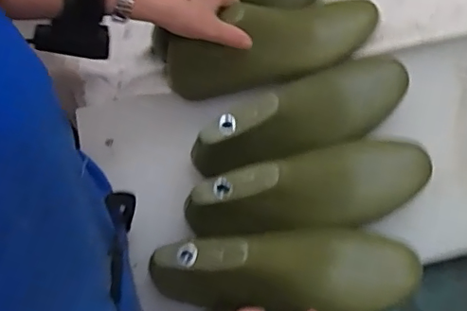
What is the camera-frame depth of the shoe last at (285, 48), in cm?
58.0
